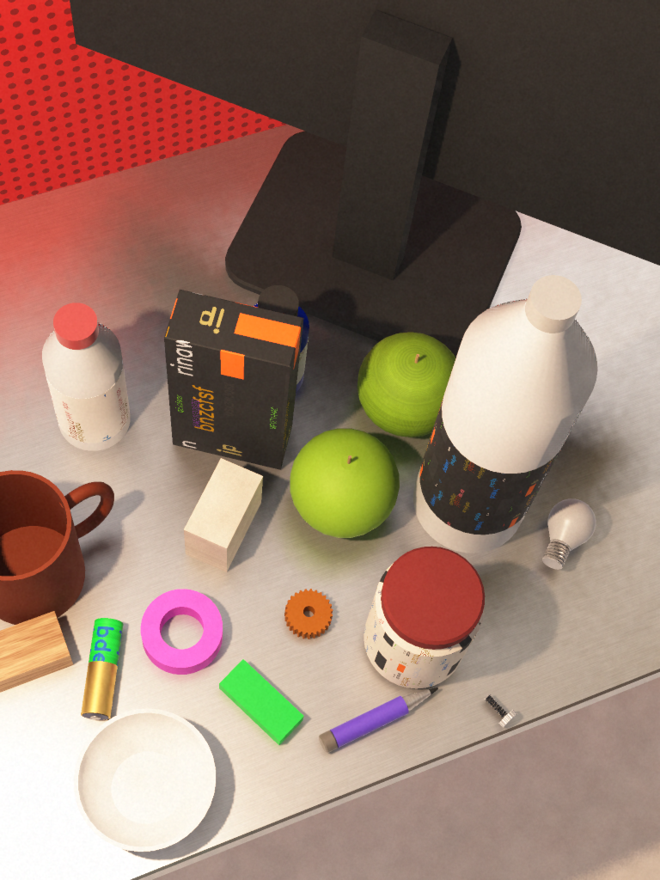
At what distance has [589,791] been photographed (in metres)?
1.64

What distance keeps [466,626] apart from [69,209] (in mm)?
510

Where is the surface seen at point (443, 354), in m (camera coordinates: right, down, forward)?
(0.087, -0.065, 1.049)

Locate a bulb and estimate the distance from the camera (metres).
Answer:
[567,530], 1.037 metres

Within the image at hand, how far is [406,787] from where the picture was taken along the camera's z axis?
162.2 centimetres

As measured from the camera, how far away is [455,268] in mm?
1152

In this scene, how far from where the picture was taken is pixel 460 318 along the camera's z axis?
1.13 meters

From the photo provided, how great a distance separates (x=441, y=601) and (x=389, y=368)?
202 millimetres

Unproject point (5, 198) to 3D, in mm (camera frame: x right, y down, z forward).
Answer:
(-313, -233, 1323)

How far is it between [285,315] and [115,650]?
0.27m

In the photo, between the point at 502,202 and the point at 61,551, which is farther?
the point at 502,202

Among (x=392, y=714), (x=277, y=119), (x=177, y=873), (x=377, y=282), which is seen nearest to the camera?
(x=392, y=714)

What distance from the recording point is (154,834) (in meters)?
0.94

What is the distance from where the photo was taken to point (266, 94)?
1039mm

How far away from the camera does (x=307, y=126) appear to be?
1054mm

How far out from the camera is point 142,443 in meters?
1.08

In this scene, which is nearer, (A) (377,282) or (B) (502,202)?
(B) (502,202)

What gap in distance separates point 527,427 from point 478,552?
22.5 centimetres

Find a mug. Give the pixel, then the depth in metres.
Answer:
[39, 540], 1.033 metres
